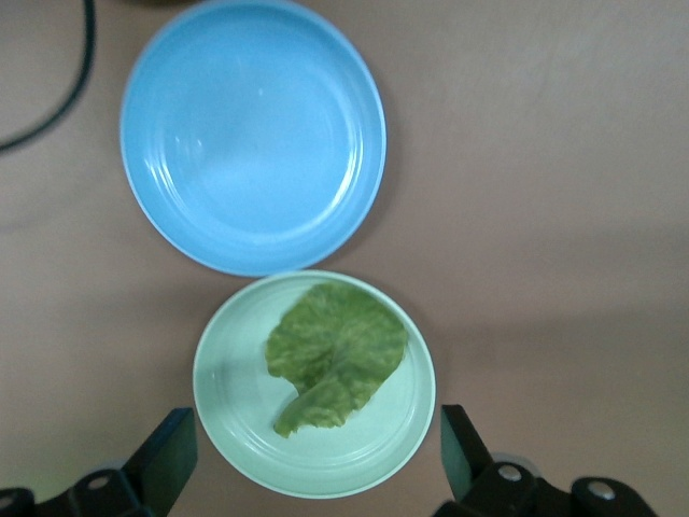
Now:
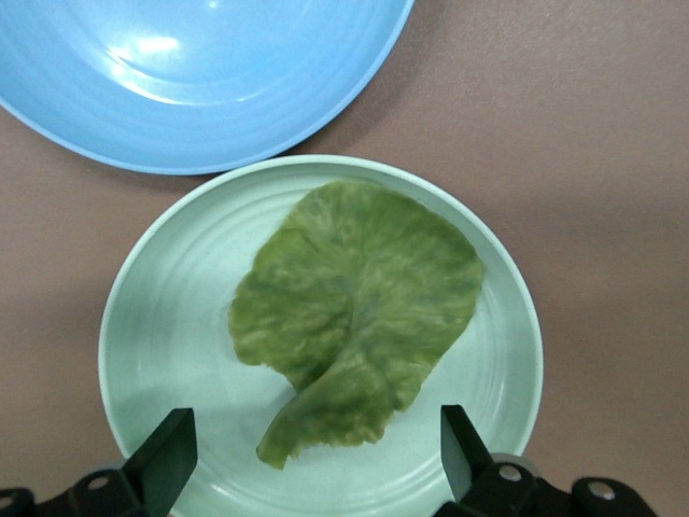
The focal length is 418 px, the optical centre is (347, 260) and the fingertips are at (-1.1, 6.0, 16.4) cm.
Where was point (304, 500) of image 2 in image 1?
[298, 458]
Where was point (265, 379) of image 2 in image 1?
[282, 385]
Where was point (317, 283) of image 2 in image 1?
[315, 334]
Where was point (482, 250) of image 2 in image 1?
[407, 328]
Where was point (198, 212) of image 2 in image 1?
[253, 293]
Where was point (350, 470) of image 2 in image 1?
[326, 442]
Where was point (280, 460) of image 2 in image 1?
[286, 433]
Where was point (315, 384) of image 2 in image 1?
[309, 391]
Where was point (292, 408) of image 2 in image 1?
[295, 403]
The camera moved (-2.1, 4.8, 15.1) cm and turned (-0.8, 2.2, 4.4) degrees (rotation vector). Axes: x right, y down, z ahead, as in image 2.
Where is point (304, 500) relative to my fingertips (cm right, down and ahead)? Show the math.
Match in image 1: (298, 458)
Lens distortion: small
Without the rotation = (298, 458) rotated by (0.8, -2.2, -4.4) degrees = (297, 456)
Parallax in y = 456 - 500 = -44 px
Pixels from centre = 456 - 260 = 196 px
Depth = (focal length * move down - pixels from centre * move ahead) / parallax = (418 * 4.8 - 196 * 15.1) / (-44) = (2006.4 - 2959.6) / (-44) = -953.2 / (-44) = 21.7 cm
Right of the camera = (x - centre x) * depth / focal length = (304 - 347) * 21.7 / 418 = -2.2 cm
Down from the camera = (y - centre y) * depth / focal length = (500 - 260) * 21.7 / 418 = 12.5 cm
From the fingertips = (right, down, depth) - fingertips = (-2.2, 12.5, 21.7) - (-1.1, 6.0, 16.4) = (-1.1, 6.5, 5.3) cm
Between the fingers? no
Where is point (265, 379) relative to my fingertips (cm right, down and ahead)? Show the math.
Match in image 1: (282, 385)
Lens distortion: small
Without the rotation = (282, 385) rotated by (0.8, -2.2, -4.4) degrees = (275, 385)
Parallax in x = 275 - 265 = 10 px
Pixels from centre = 275 - 347 = -72 px
Depth = (focal length * move right - pixels from centre * move ahead) / parallax = (418 * (-2.1) - (-72) * 15.1) / 10 = (-877.8 - (-1087.2)) / 10 = 209.4 / 10 = 20.9 cm
Right of the camera = (x - centre x) * depth / focal length = (265 - 347) * 20.9 / 418 = -4.1 cm
Down from the camera = (y - centre y) * depth / focal length = (379 - 260) * 20.9 / 418 = 6.0 cm
From the fingertips = (right, down, depth) - fingertips = (-4.1, 6.0, 20.9) - (-1.1, 6.0, 16.4) = (-3.0, 0.0, 4.5) cm
Between the fingers? no
